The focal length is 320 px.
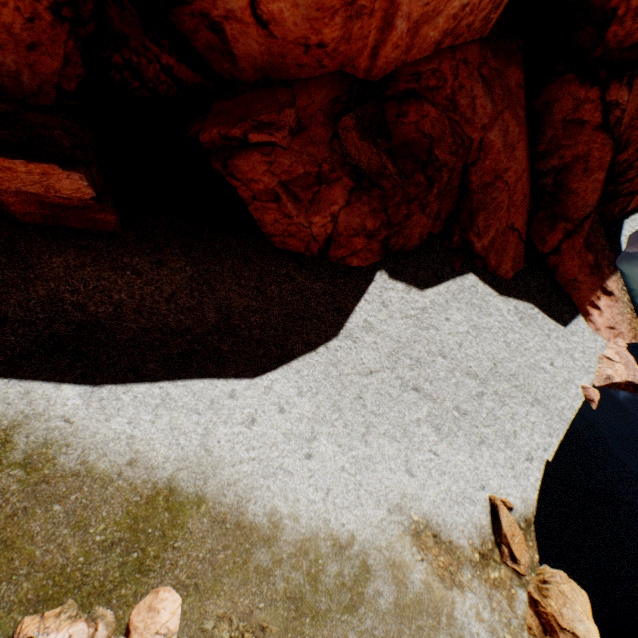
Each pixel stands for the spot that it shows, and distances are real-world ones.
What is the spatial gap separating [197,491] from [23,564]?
9.34 feet

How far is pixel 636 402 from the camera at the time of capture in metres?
12.3

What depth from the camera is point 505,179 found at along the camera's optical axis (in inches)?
440

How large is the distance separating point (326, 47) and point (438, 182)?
5.59 metres

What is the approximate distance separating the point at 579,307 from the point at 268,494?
14.8m

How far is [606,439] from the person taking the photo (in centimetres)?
1097

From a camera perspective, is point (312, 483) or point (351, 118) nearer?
point (312, 483)

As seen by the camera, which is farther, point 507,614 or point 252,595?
point 507,614

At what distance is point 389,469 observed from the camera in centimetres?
770

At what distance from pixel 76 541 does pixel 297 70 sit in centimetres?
1383

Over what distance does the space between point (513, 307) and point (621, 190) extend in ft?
48.0

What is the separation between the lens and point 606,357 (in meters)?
13.3

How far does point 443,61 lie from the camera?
10.1 meters

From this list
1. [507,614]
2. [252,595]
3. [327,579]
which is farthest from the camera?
[507,614]

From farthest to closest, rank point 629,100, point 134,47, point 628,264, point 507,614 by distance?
point 628,264
point 629,100
point 134,47
point 507,614

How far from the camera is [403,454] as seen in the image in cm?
803

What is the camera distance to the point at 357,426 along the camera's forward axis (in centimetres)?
800

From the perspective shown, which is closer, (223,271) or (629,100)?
(223,271)

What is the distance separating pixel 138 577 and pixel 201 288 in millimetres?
6025

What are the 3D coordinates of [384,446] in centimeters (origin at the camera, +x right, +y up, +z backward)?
(163, -317, -796)

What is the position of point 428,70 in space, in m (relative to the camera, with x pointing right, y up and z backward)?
(3.46, 7.89, -10.12)

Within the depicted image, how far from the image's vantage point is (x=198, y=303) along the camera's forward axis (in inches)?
326

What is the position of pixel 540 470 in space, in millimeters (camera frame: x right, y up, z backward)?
(6741, -4590, -9695)
